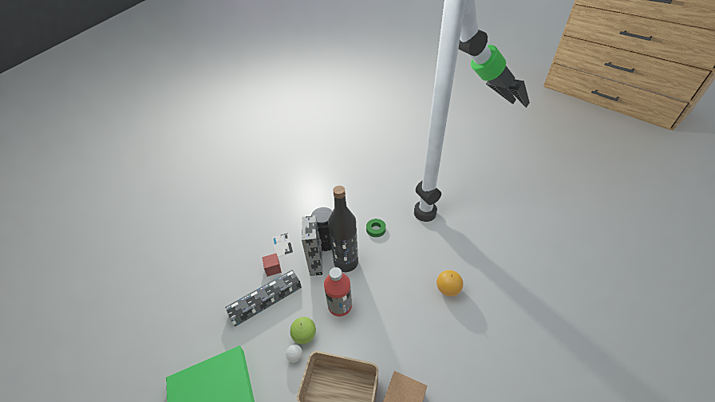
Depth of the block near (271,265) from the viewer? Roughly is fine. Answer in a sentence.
It's roughly 985 millimetres from the lens.
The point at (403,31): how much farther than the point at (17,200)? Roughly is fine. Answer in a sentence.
The point at (403,31) sits 1219 millimetres further back.
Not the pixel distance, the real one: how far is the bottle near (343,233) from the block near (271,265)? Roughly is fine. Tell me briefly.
258 millimetres or so.
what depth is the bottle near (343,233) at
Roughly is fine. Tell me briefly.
Around 885 millimetres.
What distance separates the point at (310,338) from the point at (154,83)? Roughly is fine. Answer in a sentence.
The distance is about 1918 millimetres.
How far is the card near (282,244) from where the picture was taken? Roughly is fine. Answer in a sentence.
It's 1094 millimetres away.
